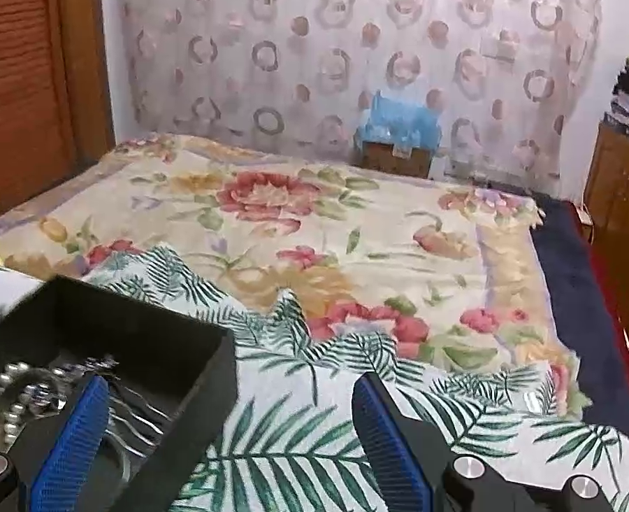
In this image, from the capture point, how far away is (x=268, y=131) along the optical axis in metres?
2.053

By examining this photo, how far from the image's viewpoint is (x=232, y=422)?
0.222 meters

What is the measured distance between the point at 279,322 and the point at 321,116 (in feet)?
5.201

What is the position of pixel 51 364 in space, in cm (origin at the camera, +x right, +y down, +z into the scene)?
(-16.6, 7.0, 23.2)

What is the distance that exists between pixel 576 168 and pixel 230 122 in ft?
5.709

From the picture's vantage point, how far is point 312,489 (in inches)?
7.57

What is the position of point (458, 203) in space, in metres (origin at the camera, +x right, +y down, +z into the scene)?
(0.412, -0.149, 1.175)

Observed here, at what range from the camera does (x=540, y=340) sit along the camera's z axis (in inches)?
28.36

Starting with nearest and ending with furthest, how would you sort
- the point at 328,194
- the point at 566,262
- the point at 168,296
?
the point at 168,296
the point at 566,262
the point at 328,194

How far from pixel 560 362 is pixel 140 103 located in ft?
7.269

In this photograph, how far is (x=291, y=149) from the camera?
2079 mm

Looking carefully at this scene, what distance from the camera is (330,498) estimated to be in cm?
18.9

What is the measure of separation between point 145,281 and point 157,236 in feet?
0.842

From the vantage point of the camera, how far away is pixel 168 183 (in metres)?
1.135

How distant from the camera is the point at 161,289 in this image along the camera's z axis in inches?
27.74

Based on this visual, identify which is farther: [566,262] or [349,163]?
[349,163]

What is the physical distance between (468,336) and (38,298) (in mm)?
665

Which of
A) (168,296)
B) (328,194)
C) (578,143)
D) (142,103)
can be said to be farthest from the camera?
(142,103)

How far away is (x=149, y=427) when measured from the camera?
0.693 ft

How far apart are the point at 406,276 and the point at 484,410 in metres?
0.632

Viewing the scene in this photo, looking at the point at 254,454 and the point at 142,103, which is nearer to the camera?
the point at 254,454

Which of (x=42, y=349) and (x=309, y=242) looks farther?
(x=309, y=242)

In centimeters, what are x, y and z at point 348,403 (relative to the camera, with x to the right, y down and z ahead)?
(2.1, 8.3, 23.6)
